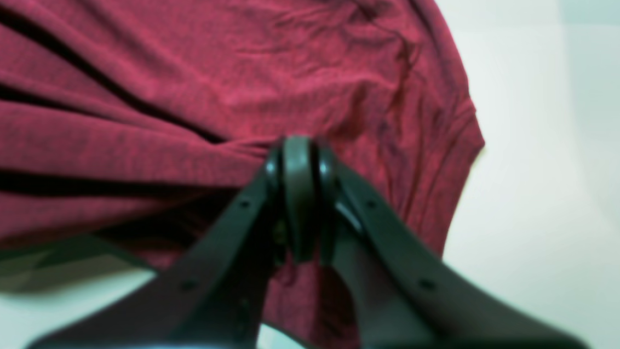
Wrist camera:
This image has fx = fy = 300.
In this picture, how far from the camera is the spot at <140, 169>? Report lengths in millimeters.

134 mm

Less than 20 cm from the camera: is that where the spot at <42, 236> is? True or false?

true

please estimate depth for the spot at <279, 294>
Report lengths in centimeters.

15.4 cm

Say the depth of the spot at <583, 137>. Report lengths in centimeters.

20.3 cm

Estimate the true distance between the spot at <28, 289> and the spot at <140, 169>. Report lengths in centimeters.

8.9 cm

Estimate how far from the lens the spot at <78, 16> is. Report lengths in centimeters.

18.8 cm

